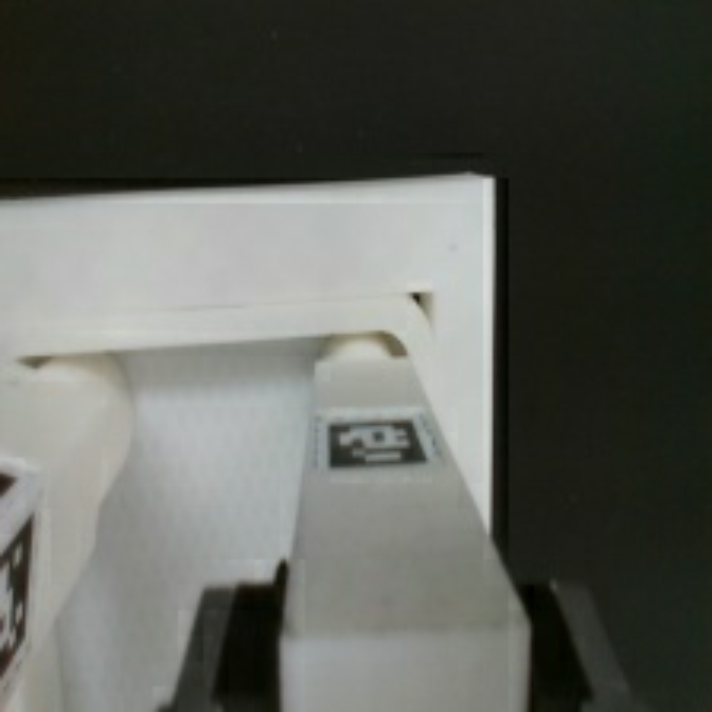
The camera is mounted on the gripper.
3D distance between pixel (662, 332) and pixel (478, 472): 91 mm
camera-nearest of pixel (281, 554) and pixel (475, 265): Pixel (475, 265)
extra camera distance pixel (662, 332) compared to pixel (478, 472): 29 mm
